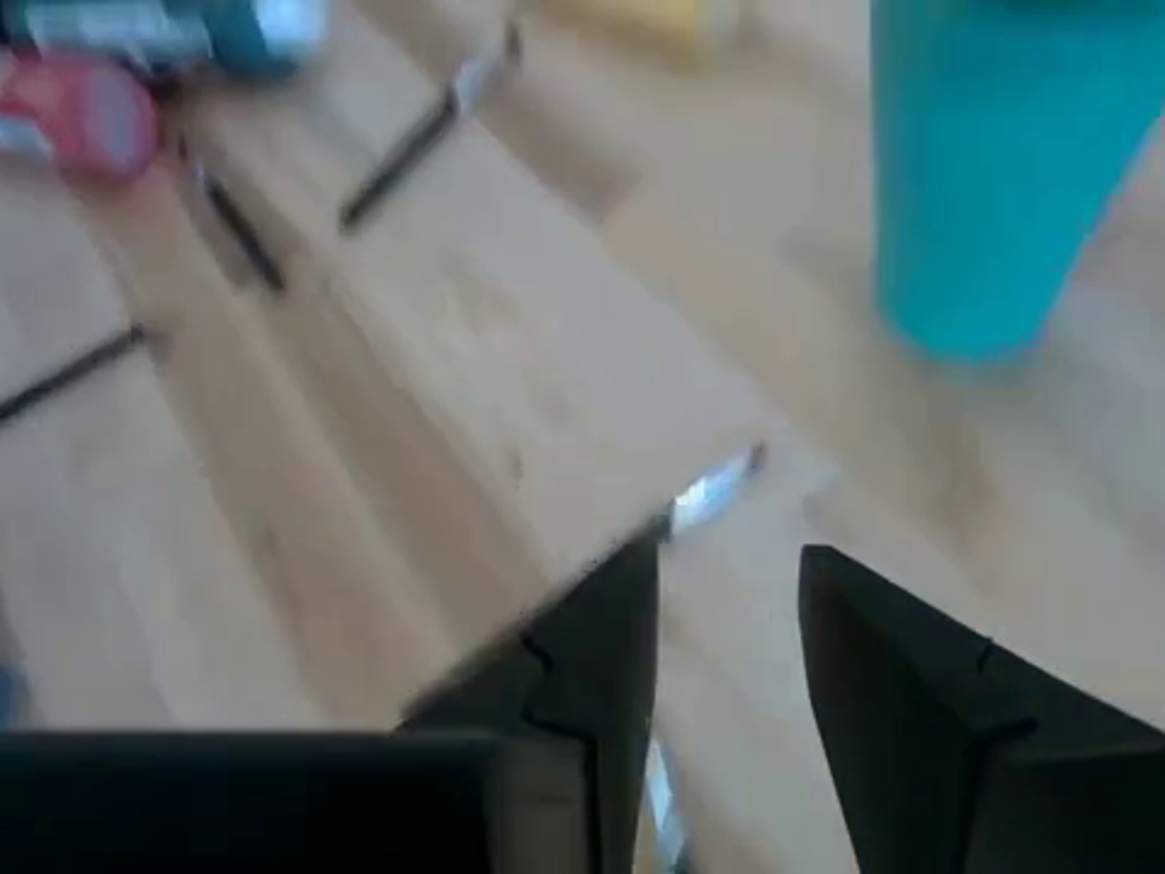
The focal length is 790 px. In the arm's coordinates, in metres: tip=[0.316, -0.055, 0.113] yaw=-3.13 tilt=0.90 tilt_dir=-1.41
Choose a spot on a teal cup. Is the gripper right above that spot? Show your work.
Teal cup: at (1025, 83)
Going straight down, the gripper lands at: (779, 734)
Offset right in the image ≈ 0.066 m
Offset up in the image ≈ 0.108 m
Image right, in the arm's axes = (cos(yaw), sin(yaw)) = (cos(-3.13), sin(-3.13)) = (-1.000, -0.012)
Image up, in the arm's axes = (-sin(yaw), cos(yaw)) = (0.012, -1.000)
Move = offset right × image right + offset up × image up = 0.066 × (-1.000, -0.012) + 0.108 × (0.012, -1.000) = (-0.065, -0.109) m
Target = tip + move = (0.316, -0.055) + (-0.065, -0.109) = (0.251, -0.164) m
Length of the move = √((-0.065)² + (-0.109)²) = 0.127 m
Lined up (within 0.02 m)? 0.127 ≥ 0.02, so no
